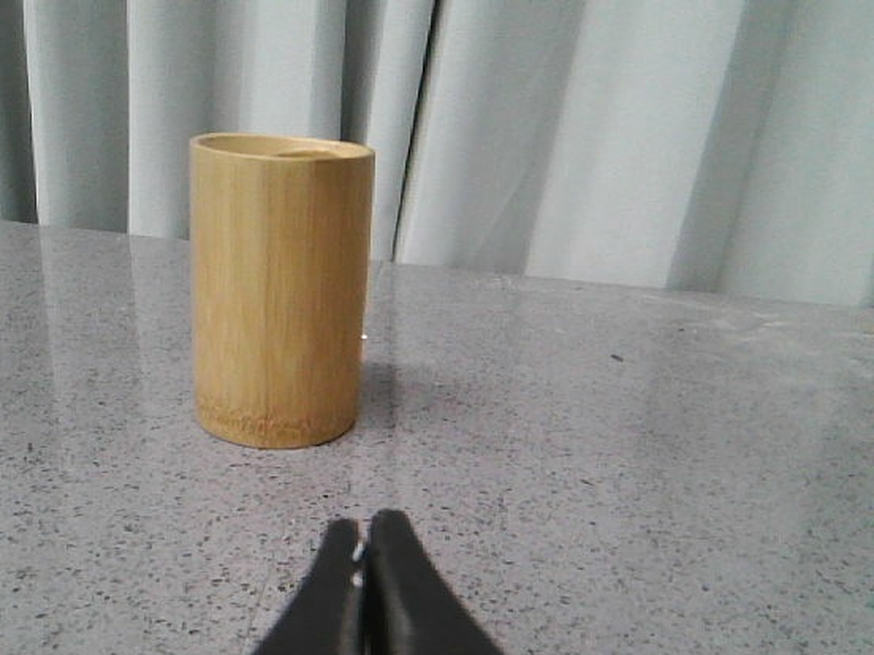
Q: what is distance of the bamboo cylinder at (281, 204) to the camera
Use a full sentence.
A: The bamboo cylinder at (281, 204) is at a depth of 0.308m.
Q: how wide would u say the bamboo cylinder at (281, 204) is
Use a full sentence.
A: The breadth of the bamboo cylinder at (281, 204) is about 0.076m.
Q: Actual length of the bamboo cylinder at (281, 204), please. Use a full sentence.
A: Along its longest axis, the bamboo cylinder at (281, 204) measures 0.145m.
